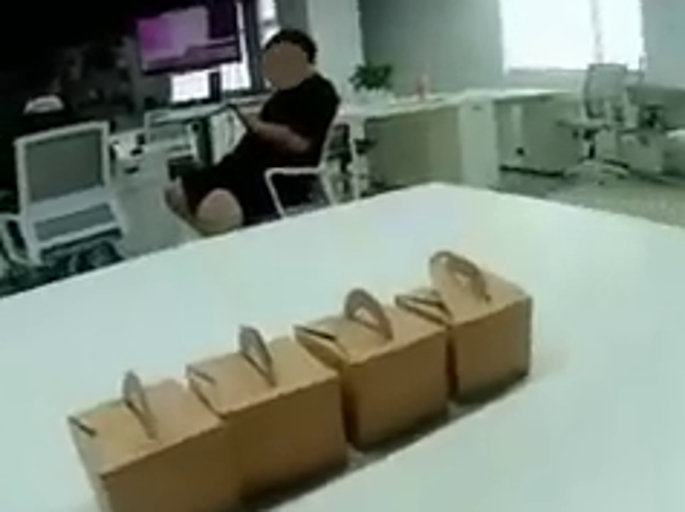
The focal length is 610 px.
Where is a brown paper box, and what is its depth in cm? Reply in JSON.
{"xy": [273, 394], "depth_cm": 44.0}
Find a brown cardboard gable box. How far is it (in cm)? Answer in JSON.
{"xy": [151, 446], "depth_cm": 39.0}
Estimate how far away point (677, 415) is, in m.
0.474
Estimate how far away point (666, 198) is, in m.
3.824
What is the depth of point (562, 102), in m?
4.739
